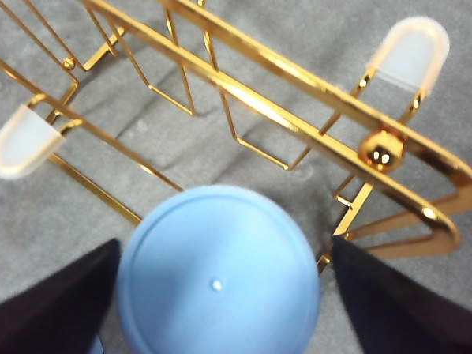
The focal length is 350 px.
Along the camera's viewing axis, the blue cup at (x=218, y=273) is 4 inches out.
